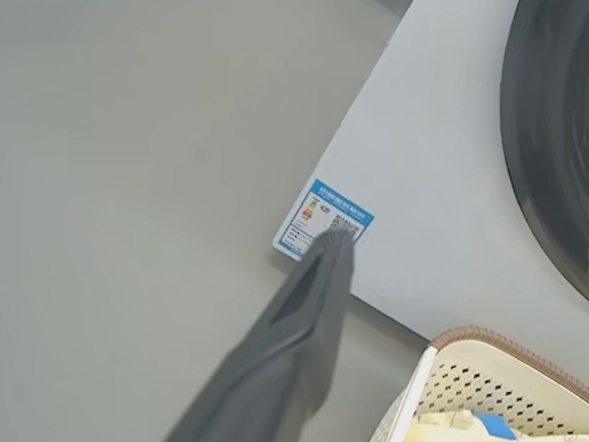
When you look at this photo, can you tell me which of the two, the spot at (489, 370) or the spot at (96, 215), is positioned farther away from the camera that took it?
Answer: the spot at (96, 215)
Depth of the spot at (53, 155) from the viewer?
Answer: about 0.653 meters
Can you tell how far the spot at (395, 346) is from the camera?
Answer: about 0.636 meters
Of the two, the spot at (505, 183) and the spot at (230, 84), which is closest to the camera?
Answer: the spot at (505, 183)
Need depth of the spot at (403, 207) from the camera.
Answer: about 0.537 meters
